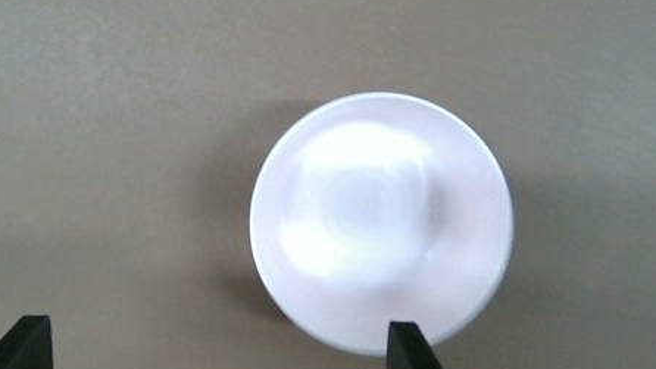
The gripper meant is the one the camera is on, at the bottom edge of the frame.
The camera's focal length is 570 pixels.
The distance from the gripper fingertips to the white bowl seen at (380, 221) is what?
0.164 meters
